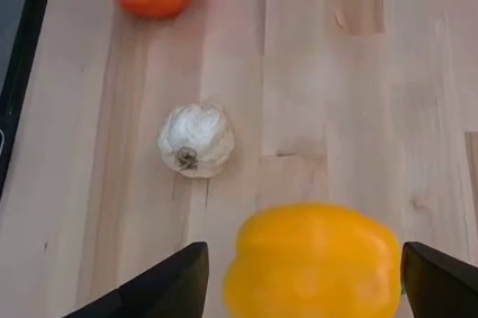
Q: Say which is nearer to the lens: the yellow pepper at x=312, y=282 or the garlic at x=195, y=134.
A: yellow pepper
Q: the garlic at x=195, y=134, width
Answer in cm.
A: 4.0
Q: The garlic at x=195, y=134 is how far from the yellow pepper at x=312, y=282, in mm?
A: 109
